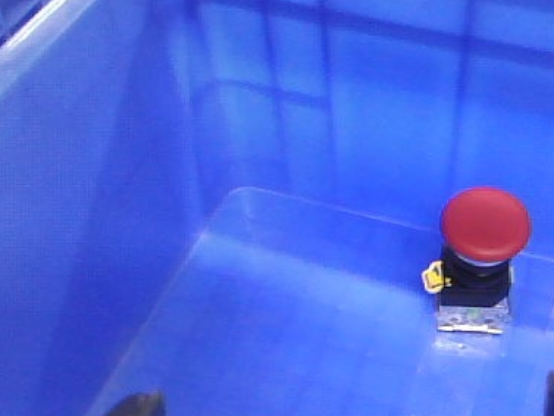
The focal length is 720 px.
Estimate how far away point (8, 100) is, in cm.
24.9
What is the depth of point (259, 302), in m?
0.375
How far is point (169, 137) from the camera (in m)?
0.352
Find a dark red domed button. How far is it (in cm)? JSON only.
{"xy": [484, 221], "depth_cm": 31.0}
